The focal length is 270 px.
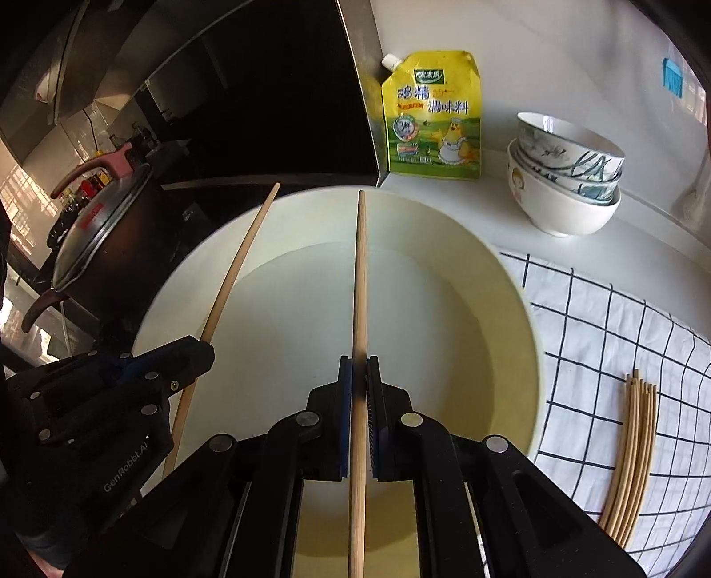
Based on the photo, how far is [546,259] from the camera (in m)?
0.23

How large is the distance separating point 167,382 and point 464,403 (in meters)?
0.17

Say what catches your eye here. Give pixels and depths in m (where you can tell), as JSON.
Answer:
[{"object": "basin", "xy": [444, 311], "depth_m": 0.194}, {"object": "yellow seasoning pouch", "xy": [433, 120], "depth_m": 0.272}, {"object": "checked cloth", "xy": [622, 319]}]

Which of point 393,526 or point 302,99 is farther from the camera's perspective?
point 302,99

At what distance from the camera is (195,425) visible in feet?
0.60

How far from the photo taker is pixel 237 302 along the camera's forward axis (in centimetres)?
24.2

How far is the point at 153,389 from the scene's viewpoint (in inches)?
3.36

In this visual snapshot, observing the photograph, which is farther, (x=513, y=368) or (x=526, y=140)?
(x=526, y=140)

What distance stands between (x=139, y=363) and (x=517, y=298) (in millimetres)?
198

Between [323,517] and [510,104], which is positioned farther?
[510,104]

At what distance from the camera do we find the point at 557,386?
0.16m

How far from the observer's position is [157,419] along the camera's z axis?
0.07 meters

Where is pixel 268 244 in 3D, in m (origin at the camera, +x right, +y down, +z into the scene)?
(-0.084, -0.056, 0.248)

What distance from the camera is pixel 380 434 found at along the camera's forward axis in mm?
70

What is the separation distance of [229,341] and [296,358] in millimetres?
70

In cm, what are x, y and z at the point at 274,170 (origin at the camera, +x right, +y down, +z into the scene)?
(-13.2, -21.4, 38.9)

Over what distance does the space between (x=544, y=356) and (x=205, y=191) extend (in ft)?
1.96

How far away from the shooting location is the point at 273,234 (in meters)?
0.24
